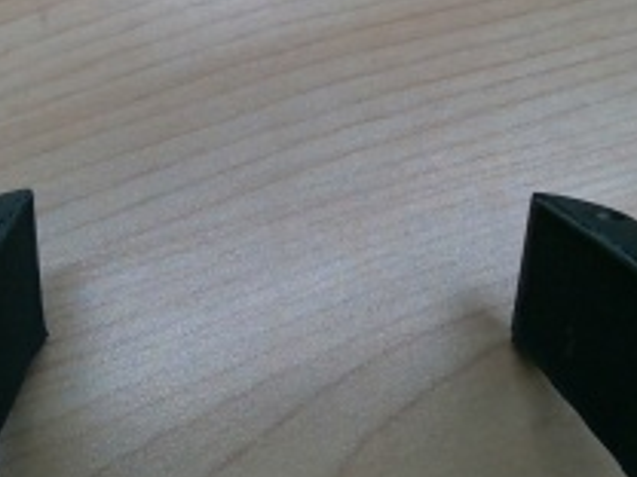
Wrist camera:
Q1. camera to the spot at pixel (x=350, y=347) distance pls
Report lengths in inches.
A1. 4.3

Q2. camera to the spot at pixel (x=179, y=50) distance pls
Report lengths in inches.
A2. 5.1

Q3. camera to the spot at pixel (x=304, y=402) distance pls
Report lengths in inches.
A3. 4.1

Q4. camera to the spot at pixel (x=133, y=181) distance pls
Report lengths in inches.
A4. 4.6

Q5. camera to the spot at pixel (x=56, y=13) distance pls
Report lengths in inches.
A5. 5.1

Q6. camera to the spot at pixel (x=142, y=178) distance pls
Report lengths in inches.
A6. 4.6

